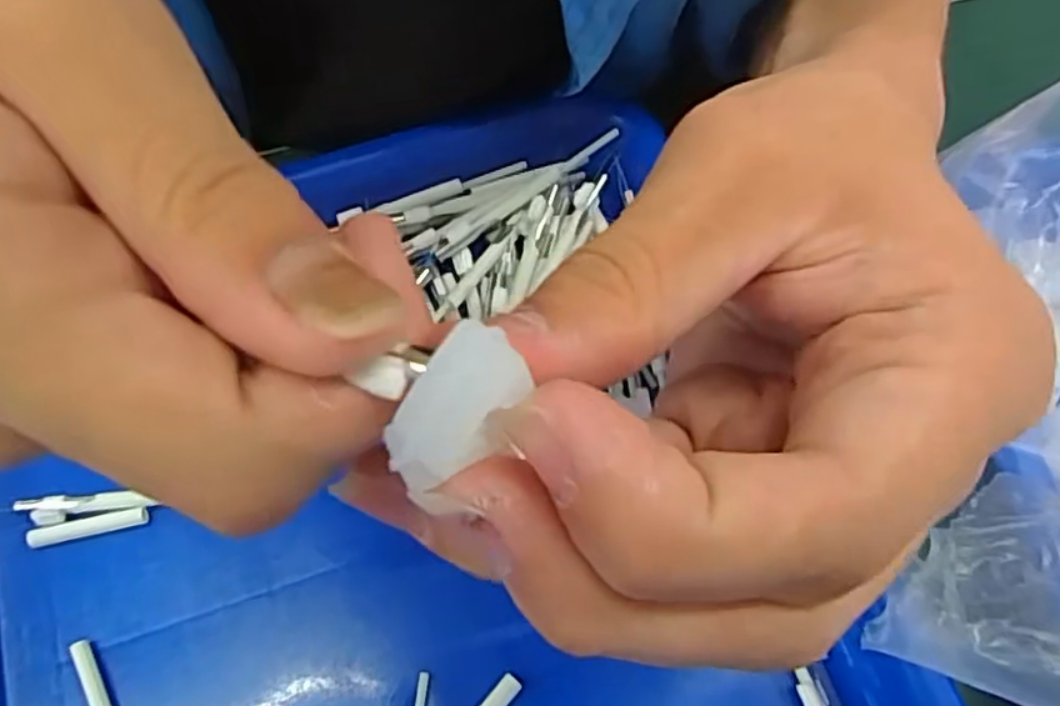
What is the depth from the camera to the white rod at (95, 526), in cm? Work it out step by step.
Edges: (25, 541), (150, 514)
Actual size across the line of sight ≈ 3.7 cm
Size in the image = √((150 − 25)² + (541 − 514)²) = 128 px
Focal length ≈ 790 px
Depth = focal length × actual size ÷ size in the image = 790 × 3.7 ÷ 128 = 22.8 cm
